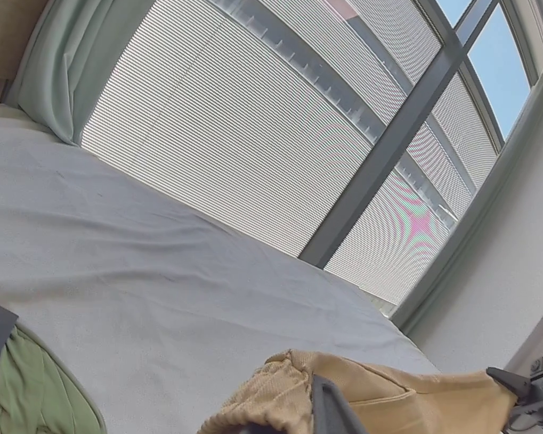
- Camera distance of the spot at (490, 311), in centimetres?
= 153.3
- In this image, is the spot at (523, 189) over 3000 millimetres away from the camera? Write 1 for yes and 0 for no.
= 0
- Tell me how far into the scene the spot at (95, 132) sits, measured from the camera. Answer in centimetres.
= 96.1
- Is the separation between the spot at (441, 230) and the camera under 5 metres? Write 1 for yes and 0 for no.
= 1
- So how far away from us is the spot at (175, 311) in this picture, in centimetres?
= 46.1
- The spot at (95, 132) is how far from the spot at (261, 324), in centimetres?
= 94.5
